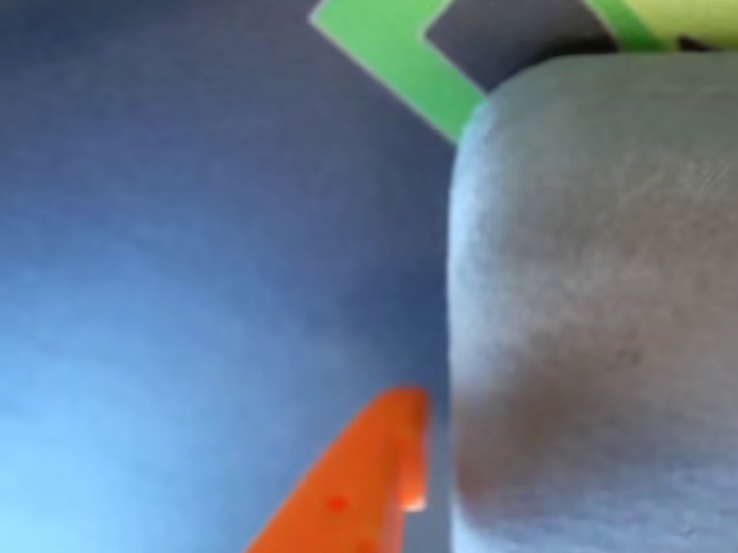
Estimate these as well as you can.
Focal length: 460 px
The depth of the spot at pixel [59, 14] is 100mm.
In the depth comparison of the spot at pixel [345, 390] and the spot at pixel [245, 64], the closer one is the spot at pixel [245, 64].
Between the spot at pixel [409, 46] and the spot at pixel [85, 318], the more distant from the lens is the spot at pixel [85, 318].
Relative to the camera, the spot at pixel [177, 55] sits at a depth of 103mm.
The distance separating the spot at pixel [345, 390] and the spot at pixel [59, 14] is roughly 124mm.
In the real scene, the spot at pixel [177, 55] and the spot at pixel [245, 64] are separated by 15mm, point to point.
